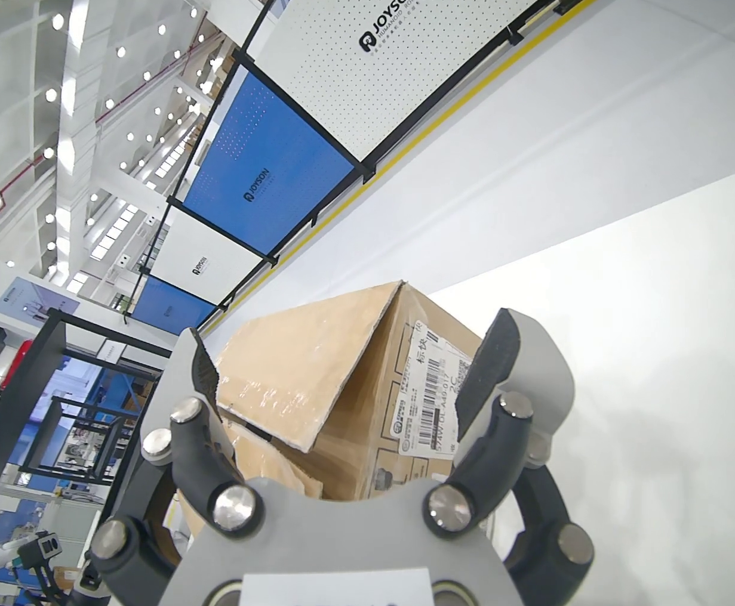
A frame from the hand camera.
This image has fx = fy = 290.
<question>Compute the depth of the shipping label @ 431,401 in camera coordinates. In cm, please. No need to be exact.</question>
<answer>20cm</answer>
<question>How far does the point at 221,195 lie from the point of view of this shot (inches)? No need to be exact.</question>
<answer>95in</answer>
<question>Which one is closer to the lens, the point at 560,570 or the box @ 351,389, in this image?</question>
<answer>the point at 560,570</answer>
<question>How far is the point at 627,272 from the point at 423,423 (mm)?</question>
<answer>218mm</answer>
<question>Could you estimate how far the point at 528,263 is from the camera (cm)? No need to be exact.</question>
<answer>31cm</answer>
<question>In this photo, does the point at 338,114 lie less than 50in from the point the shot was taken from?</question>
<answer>no</answer>
